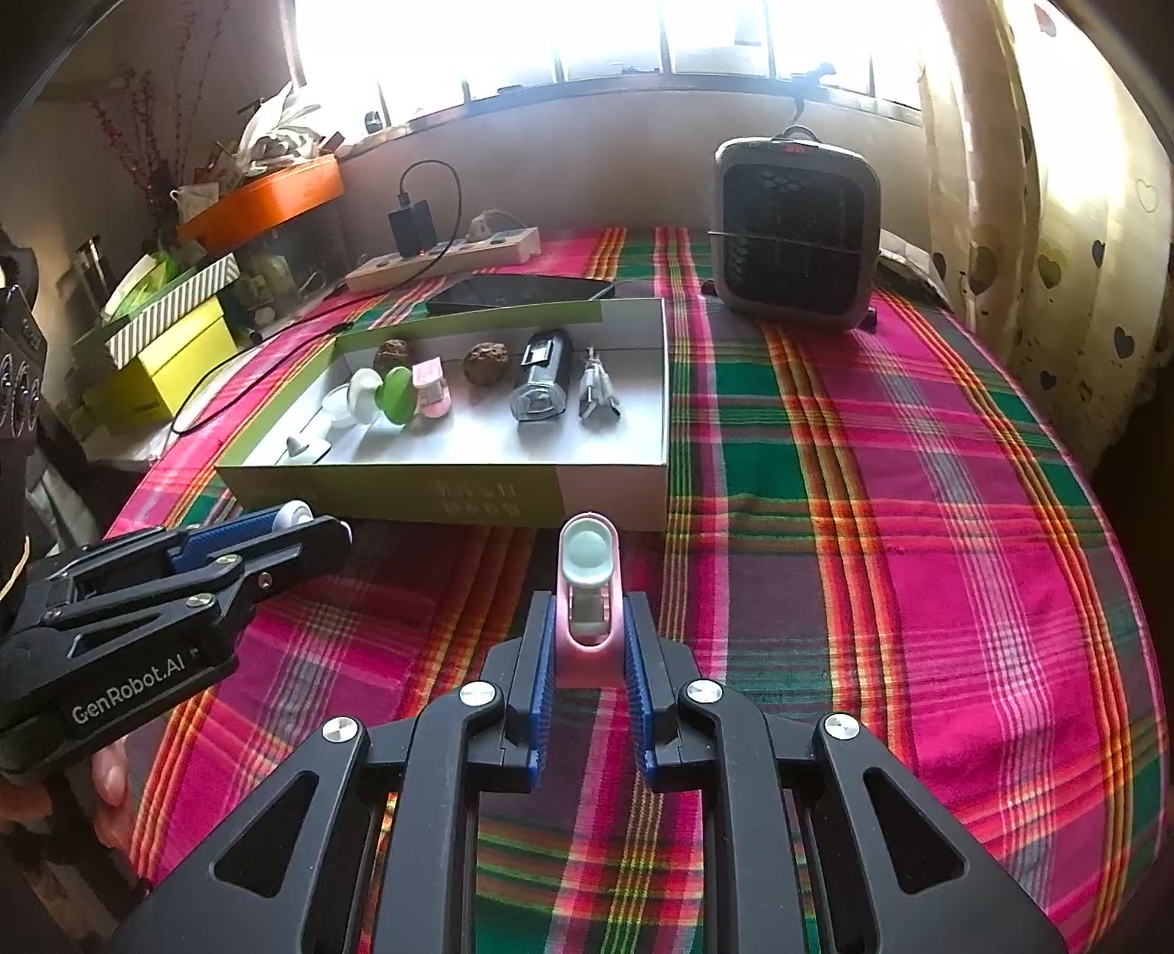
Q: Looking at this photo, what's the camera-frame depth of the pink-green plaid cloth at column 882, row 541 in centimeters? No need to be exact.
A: Approx. 15cm.
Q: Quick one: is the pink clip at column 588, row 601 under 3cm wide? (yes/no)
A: Yes.
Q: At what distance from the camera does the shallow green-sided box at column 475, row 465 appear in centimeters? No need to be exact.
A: Approx. 16cm.
